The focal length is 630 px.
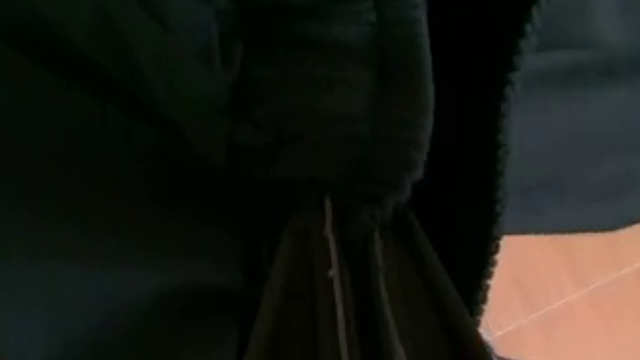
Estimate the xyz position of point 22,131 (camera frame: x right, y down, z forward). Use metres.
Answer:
(-0.065, -0.010, 0.136)

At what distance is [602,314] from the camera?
1.349 meters

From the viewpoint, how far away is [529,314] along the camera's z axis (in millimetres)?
1320

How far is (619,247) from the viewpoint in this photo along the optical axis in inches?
54.90

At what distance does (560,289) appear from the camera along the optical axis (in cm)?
134.6

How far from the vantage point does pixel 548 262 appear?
135.9 cm

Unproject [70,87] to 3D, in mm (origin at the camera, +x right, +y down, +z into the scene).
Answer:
(-54, -20, 137)

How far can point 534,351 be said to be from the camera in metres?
1.299

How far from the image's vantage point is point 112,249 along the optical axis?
0.451 feet

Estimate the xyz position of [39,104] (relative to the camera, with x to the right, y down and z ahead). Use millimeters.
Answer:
(-61, -16, 136)

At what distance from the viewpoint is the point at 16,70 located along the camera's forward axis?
0.133 m

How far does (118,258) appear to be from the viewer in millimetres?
137
